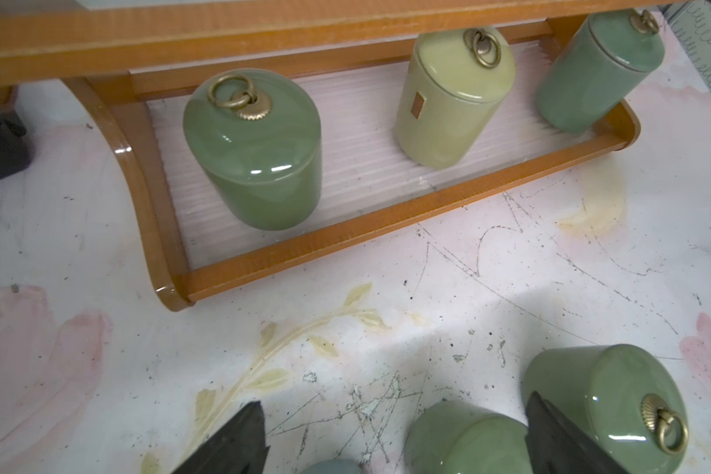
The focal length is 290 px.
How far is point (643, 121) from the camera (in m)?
0.407
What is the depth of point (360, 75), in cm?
31.1
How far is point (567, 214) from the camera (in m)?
0.326
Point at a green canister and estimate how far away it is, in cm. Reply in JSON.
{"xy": [465, 450], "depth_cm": 15.6}
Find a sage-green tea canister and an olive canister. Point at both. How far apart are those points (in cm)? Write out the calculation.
Sage-green tea canister: pixel (252, 118), depth ≈ 16.0 cm
Olive canister: pixel (462, 69), depth ≈ 20.2 cm
Gap across the image ≈ 13.4 cm
Depth gap = 20.2 - 16.0 = 4.2 cm
Total distance = √(gap across the image² + depth gap²) = √(13.4² + 4.2²) = 14.0 cm
